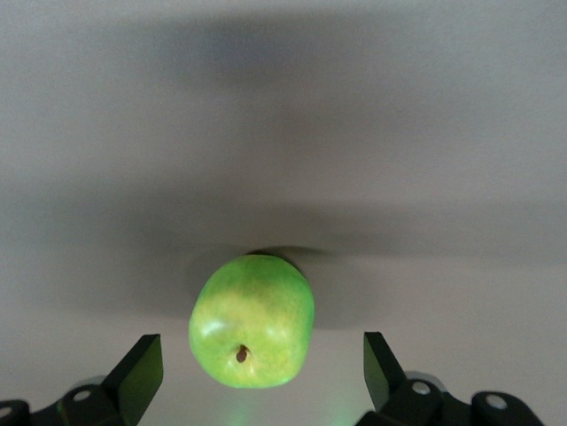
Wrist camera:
How much distance separates the camera from the apple (centimetres)? Answer in a sentence. In camera coordinates, the apple has a depth of 19.3 cm.
Side offset from my fingertips to the apple (centimetres)? Answer in a sentence. Relative to the jaws, the side-to-side position of the apple is 0.7 cm left.
